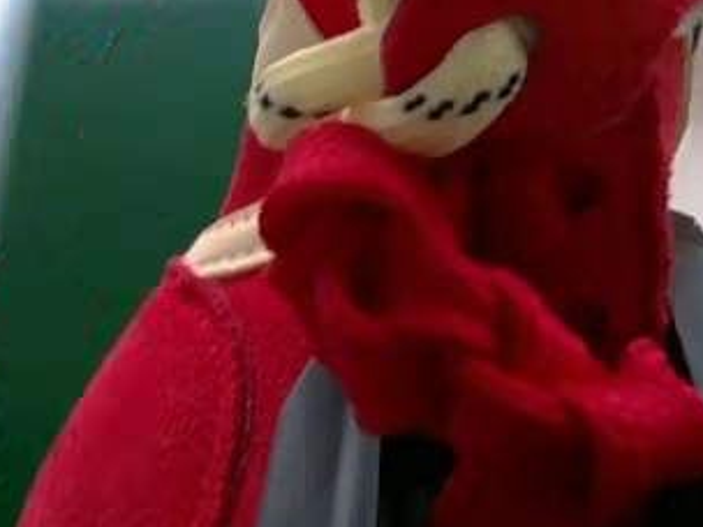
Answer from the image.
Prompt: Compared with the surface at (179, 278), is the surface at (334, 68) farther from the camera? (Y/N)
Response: N

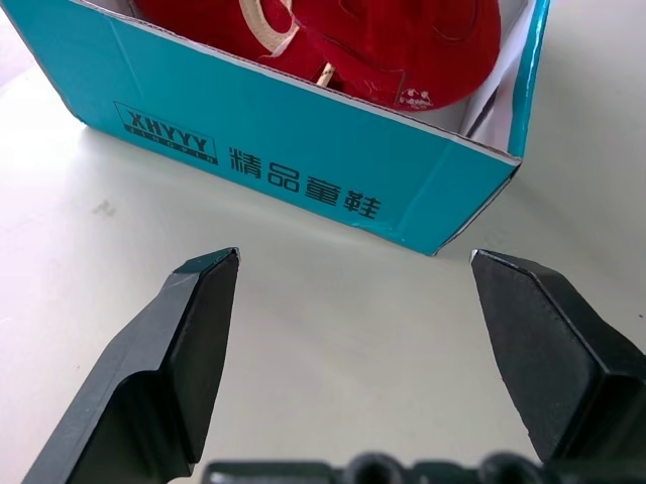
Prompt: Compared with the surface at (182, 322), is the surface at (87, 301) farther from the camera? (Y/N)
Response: Y

